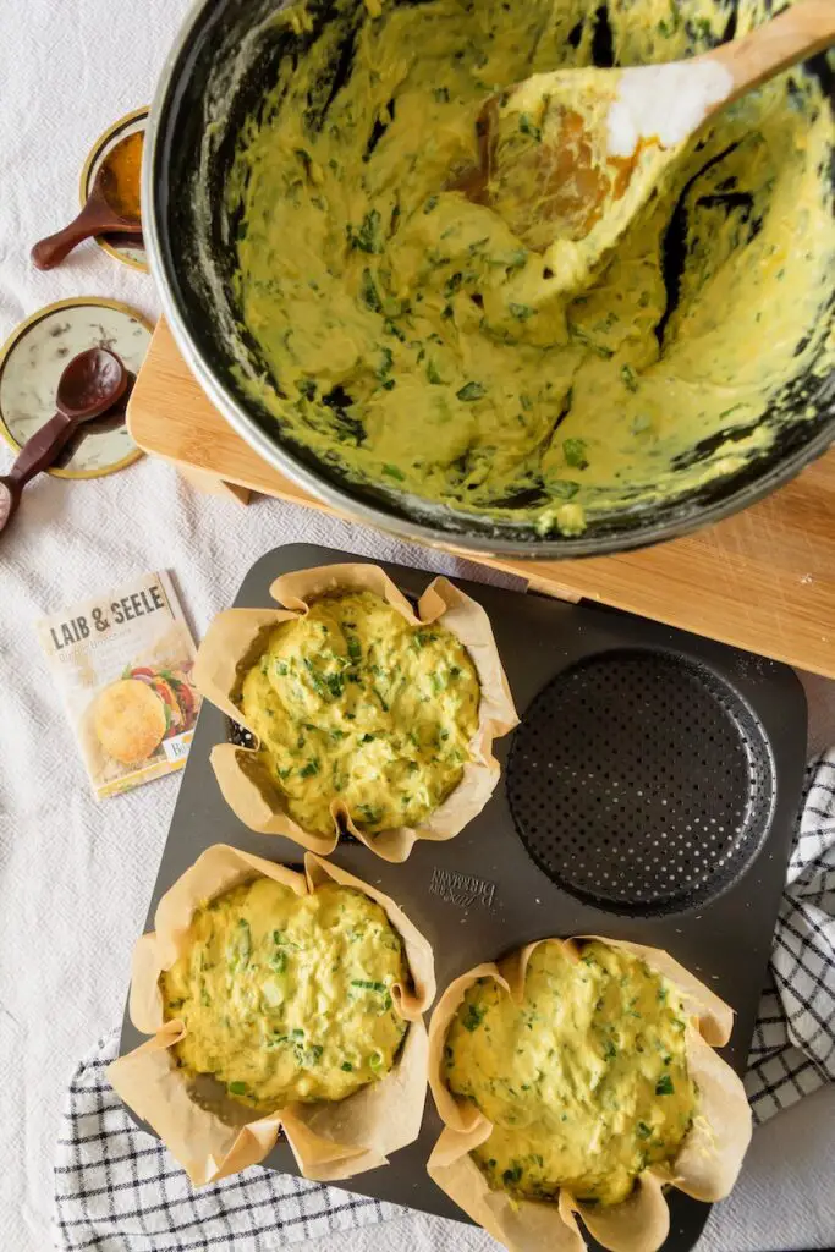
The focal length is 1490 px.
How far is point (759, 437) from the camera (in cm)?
50.0
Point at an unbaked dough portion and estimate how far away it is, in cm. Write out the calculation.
Pixel: (575, 1075)
Endpoints: (572, 1195), (587, 944)
Apparent span = sqrt((587 - 572)^2 + (1195 - 944)^2) = 251 px
Physical span: about 10.0 cm
Depth = focal length * physical span / apparent span = 1490 * 10.0 / 251 = 59.4 cm
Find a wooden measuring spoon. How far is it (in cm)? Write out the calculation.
Pixel: (93, 215)
Endpoints: (45, 268), (142, 136)
Apparent span = sqrt((142 - 45)^2 + (268 - 136)^2) = 164 px
Physical span: about 7.3 cm
Depth = focal length * physical span / apparent span = 1490 * 7.3 / 164 = 66.3 cm
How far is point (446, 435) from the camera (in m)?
0.521
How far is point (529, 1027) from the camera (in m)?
0.598
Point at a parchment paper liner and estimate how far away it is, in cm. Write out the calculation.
Pixel: (228, 1119)
Endpoints: (158, 906), (366, 1167)
Apparent span = sqrt((366 - 158)^2 + (1167 - 906)^2) = 334 px
Physical span: about 13.2 cm
Depth = focal length * physical span / apparent span = 1490 * 13.2 / 334 = 58.9 cm
